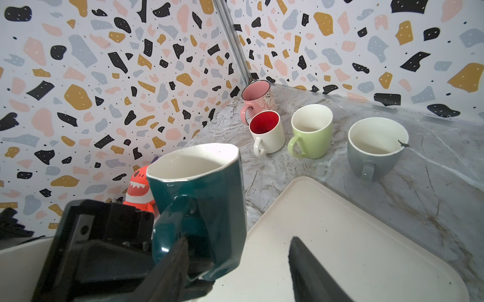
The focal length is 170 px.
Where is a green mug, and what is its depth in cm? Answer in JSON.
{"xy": [311, 121], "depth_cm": 39.8}
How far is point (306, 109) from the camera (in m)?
0.389
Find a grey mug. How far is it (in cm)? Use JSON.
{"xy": [377, 139], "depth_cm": 31.7}
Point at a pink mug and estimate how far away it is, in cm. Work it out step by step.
Pixel: (261, 100)
Edge pixels: (244, 105), (273, 97)
Size in pixels = sqrt((273 - 244)^2 + (105 - 97)^2) = 30 px
Real size: about 8.3 cm
Depth = focal length * real size / size in pixels = 170 * 8.3 / 30 = 47.0 cm
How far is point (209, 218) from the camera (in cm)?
12.6
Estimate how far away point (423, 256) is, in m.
0.251
